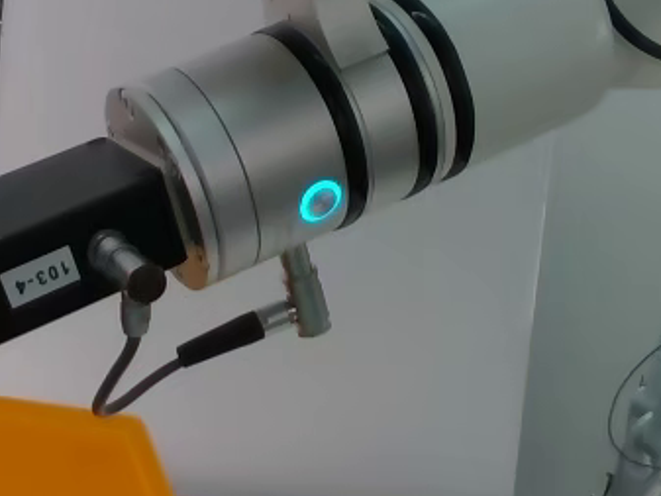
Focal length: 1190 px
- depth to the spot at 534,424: 207 cm.
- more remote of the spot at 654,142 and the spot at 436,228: The spot at 654,142.
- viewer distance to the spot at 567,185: 206 cm.
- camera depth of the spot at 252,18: 82 cm.
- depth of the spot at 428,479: 82 cm.
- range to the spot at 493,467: 82 cm.
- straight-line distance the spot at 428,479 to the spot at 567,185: 131 cm.
